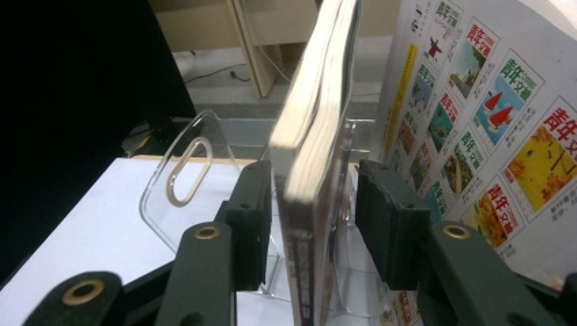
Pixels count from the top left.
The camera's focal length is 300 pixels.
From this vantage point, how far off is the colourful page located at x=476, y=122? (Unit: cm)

13.2 centimetres.

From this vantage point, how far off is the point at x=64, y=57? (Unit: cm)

119.9 centimetres.

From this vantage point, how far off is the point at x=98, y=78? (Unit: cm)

135.7 centimetres.

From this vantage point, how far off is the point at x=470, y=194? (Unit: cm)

13.4 centimetres.

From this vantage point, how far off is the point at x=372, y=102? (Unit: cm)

159.2 centimetres.

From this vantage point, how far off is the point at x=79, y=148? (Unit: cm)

130.7 centimetres.

